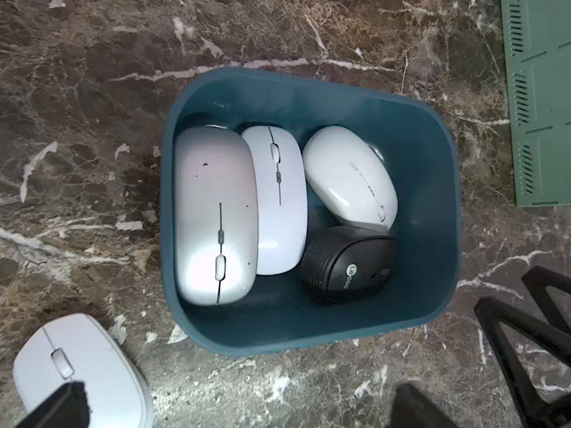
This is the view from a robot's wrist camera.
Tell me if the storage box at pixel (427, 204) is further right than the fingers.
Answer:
yes
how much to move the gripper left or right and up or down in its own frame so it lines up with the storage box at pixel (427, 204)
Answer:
right by 16.9 cm and down by 3.9 cm
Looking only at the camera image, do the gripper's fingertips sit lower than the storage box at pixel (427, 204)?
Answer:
yes
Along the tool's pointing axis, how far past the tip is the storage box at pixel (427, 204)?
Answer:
20.3 cm
